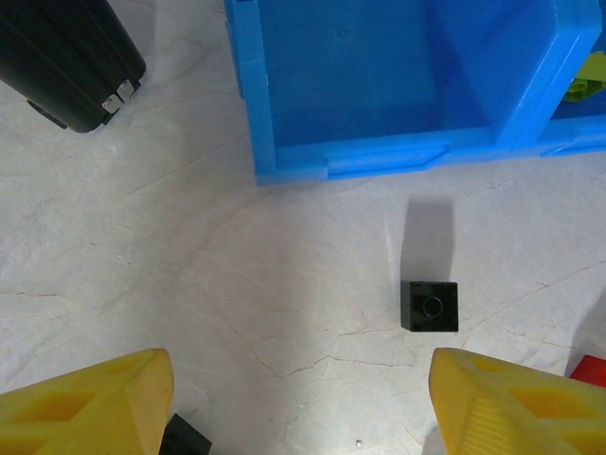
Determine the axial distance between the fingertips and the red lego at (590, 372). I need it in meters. 0.115 meters or so.
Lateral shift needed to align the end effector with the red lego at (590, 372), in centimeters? 20.0 centimeters to the right, roughly.
